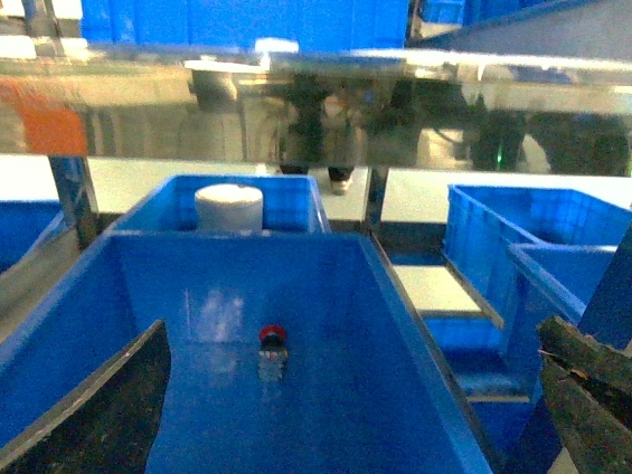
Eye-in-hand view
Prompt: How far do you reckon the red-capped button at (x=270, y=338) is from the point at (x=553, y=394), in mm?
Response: 538 millimeters or so.

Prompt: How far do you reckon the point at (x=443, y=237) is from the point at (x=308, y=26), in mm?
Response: 672 millimeters or so.

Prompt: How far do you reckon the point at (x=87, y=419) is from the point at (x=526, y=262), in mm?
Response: 605 millimeters or so.

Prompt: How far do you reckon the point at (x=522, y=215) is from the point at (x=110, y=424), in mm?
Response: 1144 millimeters or so.

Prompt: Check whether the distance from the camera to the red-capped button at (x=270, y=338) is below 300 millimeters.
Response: no

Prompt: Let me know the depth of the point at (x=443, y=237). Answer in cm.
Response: Its depth is about 108.6 centimeters.

